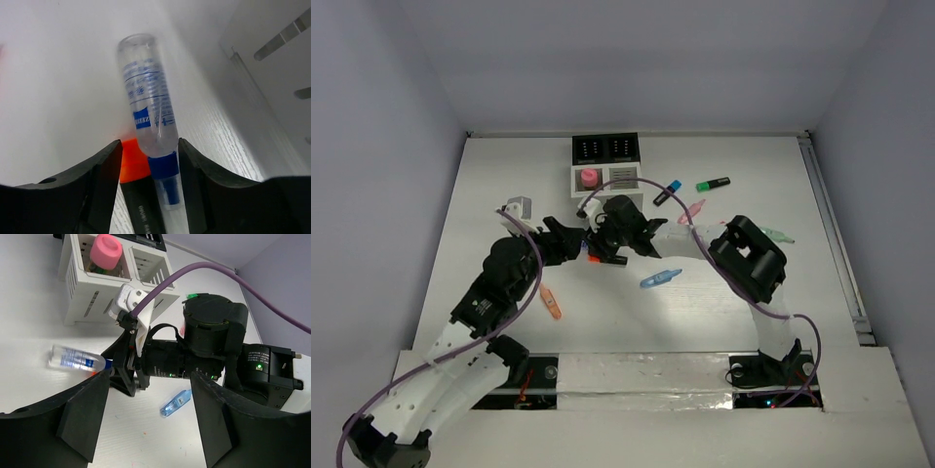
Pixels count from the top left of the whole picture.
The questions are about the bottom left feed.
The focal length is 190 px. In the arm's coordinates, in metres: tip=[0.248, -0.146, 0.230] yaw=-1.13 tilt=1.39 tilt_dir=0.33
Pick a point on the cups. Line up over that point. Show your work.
Cups: pixel (106, 252)
Spot straight below the gripper: (83, 414)
Offset right in the picture ≈ -0.037 m, after correcting for the viewing angle (in raw pixels, the point is right of the landing spot)
Offset up in the picture ≈ 0.201 m
Picture right, in the arm's axes = (cos(yaw), sin(yaw)) = (cos(-1.13), sin(-1.13)) = (0.427, -0.904)
Picture up, in the arm's axes = (-sin(yaw), cos(yaw)) = (0.904, 0.427)
Move = offset right × picture right + offset up × picture up = -0.037 × (0.427, -0.904) + 0.201 × (0.904, 0.427) = (0.166, 0.119) m
Goal = tip + move = (0.248, -0.146) + (0.166, 0.119) = (0.414, -0.027) m
Distance to move = √(0.166² + 0.119²) = 0.204 m
Lined up to begin with (within 0.02 m)? 0.204 ≥ 0.02, so no
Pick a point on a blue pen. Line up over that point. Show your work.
Blue pen: pixel (176, 403)
Spot straight below the gripper: (83, 414)
Offset right in the picture ≈ 0.188 m
Offset up in the picture ≈ 0.037 m
Picture right, in the arm's axes = (cos(yaw), sin(yaw)) = (cos(-1.13), sin(-1.13)) = (0.427, -0.904)
Picture up, in the arm's axes = (-sin(yaw), cos(yaw)) = (0.904, 0.427)
Move = offset right × picture right + offset up × picture up = 0.188 × (0.427, -0.904) + 0.037 × (0.904, 0.427) = (0.114, -0.154) m
Goal = tip + move = (0.248, -0.146) + (0.114, -0.154) = (0.362, -0.300) m
Distance to move = √(0.114² + (-0.154)²) = 0.192 m
Lined up to begin with (within 0.02 m)? 0.192 ≥ 0.02, so no
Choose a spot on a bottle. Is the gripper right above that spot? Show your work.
Bottle: pixel (72, 359)
Spot straight below the gripper: (83, 414)
Offset right in the picture ≈ -0.036 m
Offset up in the picture ≈ 0.087 m
Picture right, in the arm's axes = (cos(yaw), sin(yaw)) = (cos(-1.13), sin(-1.13)) = (0.427, -0.904)
Picture up, in the arm's axes = (-sin(yaw), cos(yaw)) = (0.904, 0.427)
Move = offset right × picture right + offset up × picture up = -0.036 × (0.427, -0.904) + 0.087 × (0.904, 0.427) = (0.063, 0.070) m
Goal = tip + move = (0.248, -0.146) + (0.063, 0.070) = (0.311, -0.076) m
Distance to move = √(0.063² + 0.070²) = 0.094 m
Lined up (within 0.02 m)? 0.094 ≥ 0.02, so no
